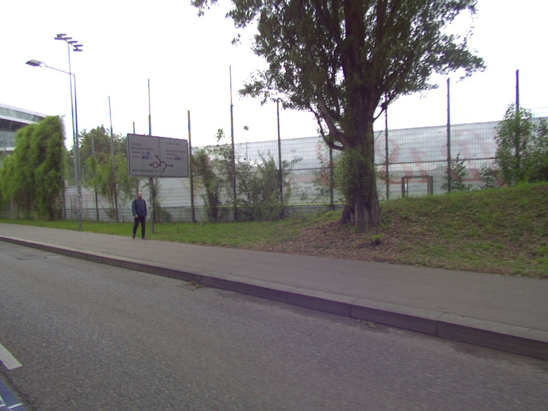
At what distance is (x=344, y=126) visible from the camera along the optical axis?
32.5ft

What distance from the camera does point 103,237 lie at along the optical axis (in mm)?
14182

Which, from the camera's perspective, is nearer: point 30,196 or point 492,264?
point 492,264

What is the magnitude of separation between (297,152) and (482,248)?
10.4 metres

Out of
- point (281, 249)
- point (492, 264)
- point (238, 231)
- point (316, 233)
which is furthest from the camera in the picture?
point (238, 231)

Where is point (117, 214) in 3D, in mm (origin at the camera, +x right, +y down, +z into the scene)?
(-10144, 552, 21788)

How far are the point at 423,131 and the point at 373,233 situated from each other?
8.39 m

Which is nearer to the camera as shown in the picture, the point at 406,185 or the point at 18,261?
the point at 18,261

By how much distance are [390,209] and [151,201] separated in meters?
13.2

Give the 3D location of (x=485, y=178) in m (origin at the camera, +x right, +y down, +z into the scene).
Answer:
(8.90, -1.12, 14.91)

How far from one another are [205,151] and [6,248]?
9.65m

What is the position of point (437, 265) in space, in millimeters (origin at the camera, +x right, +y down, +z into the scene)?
(3114, 1117, 6706)

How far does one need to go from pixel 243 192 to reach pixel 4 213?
101ft

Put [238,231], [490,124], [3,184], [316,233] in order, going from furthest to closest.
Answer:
[3,184] → [490,124] → [238,231] → [316,233]

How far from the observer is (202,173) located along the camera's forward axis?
60.2 ft

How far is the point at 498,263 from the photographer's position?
6463 millimetres

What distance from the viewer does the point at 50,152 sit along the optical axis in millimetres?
25563

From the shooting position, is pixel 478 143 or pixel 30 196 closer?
pixel 478 143

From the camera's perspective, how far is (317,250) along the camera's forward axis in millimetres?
8733

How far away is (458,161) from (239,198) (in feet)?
32.9

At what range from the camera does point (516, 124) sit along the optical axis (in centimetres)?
1311

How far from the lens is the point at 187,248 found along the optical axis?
394 inches

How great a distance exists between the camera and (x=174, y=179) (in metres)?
18.9
